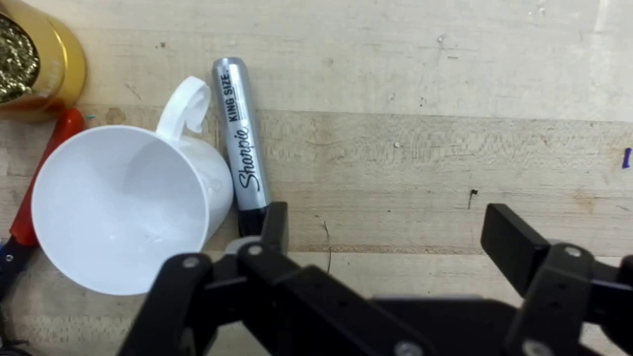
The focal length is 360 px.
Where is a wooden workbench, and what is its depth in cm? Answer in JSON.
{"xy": [395, 172], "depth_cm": 23.9}
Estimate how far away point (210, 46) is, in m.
0.23
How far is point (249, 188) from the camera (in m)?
0.21
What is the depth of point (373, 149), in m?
0.24
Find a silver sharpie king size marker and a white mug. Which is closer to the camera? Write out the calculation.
Silver sharpie king size marker: at (243, 136), depth ≈ 21.2 cm
White mug: at (214, 190), depth ≈ 17.6 cm
Depths: 17.6 < 21.2
Answer: white mug
